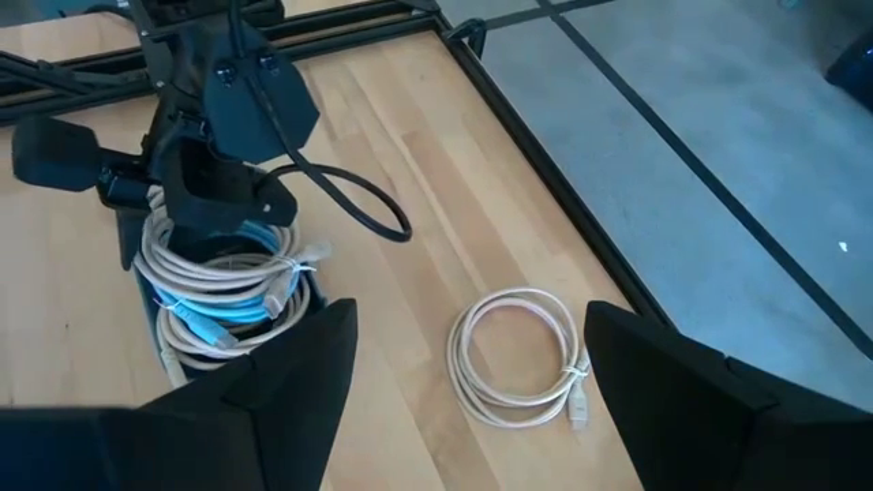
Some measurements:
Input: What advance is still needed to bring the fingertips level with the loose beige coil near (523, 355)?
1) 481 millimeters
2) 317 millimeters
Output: 2
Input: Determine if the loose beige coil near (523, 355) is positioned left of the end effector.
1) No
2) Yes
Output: 1
